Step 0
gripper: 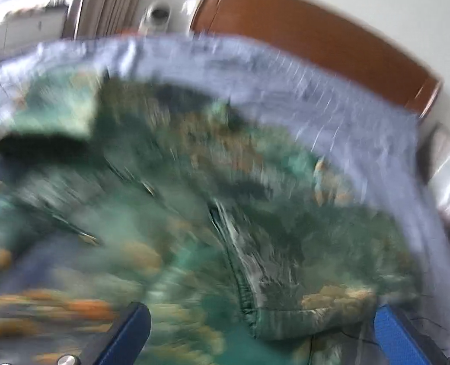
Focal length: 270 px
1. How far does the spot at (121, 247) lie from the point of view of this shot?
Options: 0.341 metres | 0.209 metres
0.209 metres
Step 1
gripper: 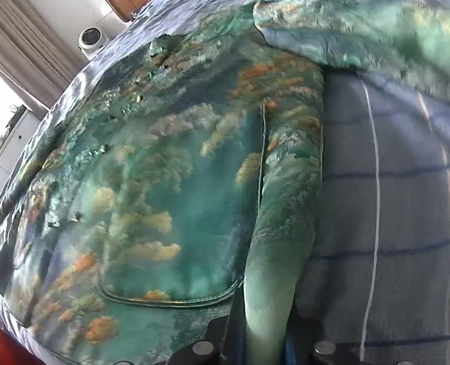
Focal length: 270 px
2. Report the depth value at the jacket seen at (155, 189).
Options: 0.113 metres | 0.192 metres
0.192 metres
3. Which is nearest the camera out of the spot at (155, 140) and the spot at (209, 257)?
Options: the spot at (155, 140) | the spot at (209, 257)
the spot at (209, 257)
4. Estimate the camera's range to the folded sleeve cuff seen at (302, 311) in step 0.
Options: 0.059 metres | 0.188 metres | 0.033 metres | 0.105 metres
0.188 metres
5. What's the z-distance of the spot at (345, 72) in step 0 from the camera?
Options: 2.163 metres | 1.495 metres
1.495 metres
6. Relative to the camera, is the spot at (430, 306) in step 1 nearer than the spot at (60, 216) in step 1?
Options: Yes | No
Yes
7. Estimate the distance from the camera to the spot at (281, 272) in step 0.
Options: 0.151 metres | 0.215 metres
0.215 metres
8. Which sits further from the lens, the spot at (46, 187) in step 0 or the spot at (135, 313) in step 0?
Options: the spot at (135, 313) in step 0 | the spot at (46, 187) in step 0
the spot at (46, 187) in step 0
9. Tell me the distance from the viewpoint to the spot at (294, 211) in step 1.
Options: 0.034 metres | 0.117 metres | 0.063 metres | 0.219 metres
0.117 metres
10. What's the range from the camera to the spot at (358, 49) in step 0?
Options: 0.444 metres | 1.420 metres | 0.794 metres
1.420 metres
